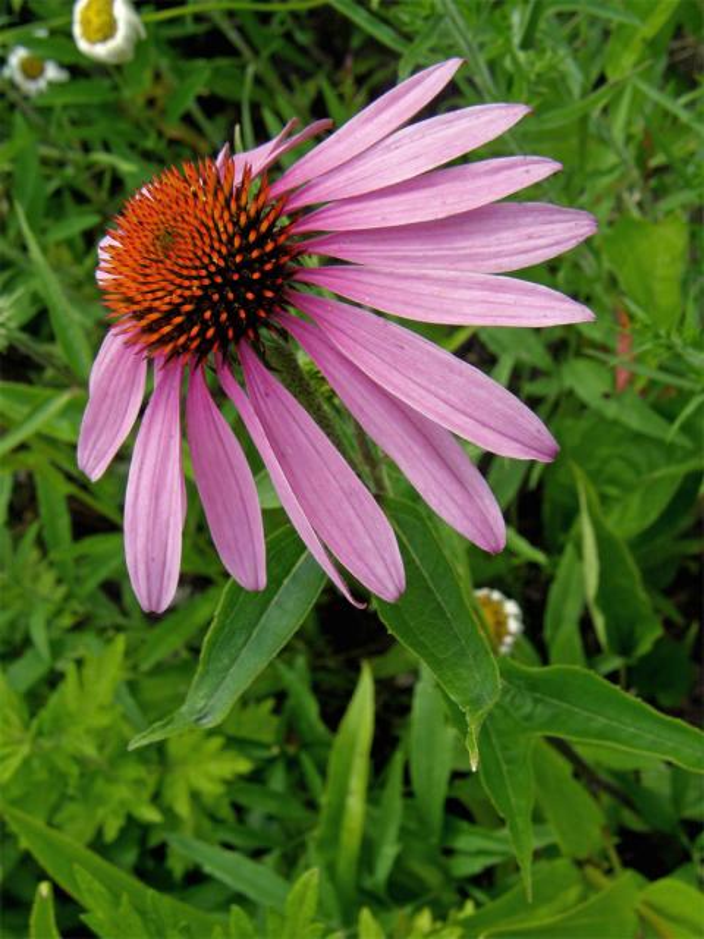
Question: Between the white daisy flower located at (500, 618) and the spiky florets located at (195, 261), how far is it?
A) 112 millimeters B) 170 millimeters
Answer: B)

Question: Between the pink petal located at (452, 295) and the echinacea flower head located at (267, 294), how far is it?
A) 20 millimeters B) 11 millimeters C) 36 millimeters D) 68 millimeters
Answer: C)

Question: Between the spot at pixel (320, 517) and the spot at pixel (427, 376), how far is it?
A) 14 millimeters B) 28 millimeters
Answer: B)

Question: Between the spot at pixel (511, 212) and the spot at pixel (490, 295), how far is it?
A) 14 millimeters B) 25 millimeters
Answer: A)

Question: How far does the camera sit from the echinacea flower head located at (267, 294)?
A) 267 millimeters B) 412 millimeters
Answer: A)

